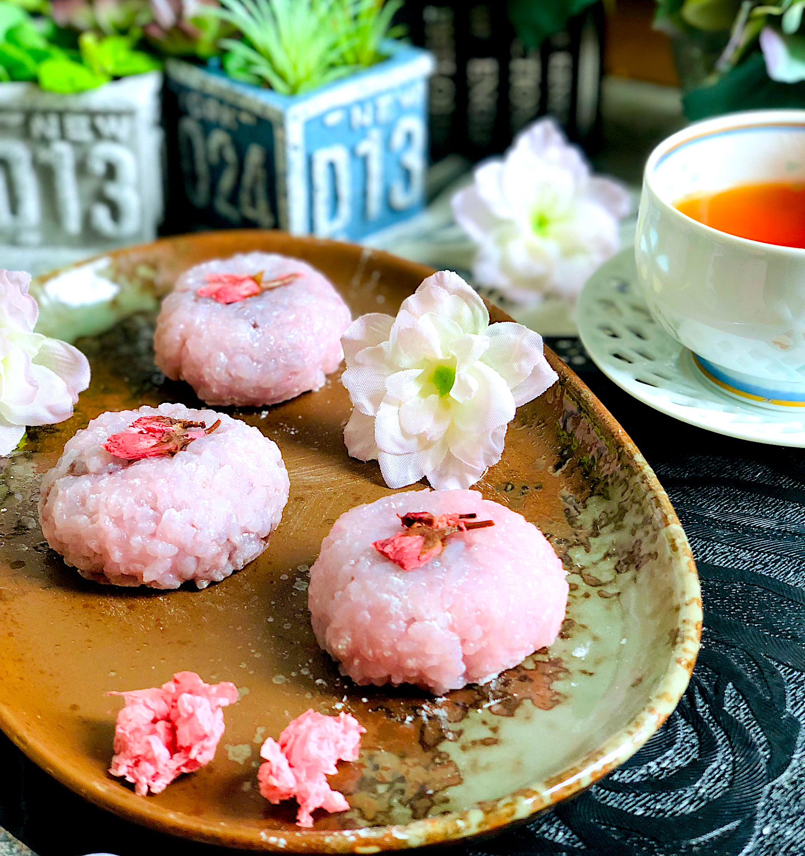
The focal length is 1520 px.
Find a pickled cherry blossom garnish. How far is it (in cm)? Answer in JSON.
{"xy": [425, 537], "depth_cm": 33.9}
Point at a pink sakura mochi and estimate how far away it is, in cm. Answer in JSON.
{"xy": [436, 595], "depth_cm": 33.1}
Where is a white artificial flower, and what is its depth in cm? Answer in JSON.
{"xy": [438, 385], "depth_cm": 38.0}
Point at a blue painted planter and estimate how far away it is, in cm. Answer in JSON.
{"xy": [299, 151], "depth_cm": 50.5}
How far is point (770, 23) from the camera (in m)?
0.49
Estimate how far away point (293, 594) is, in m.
0.36
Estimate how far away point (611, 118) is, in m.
0.65
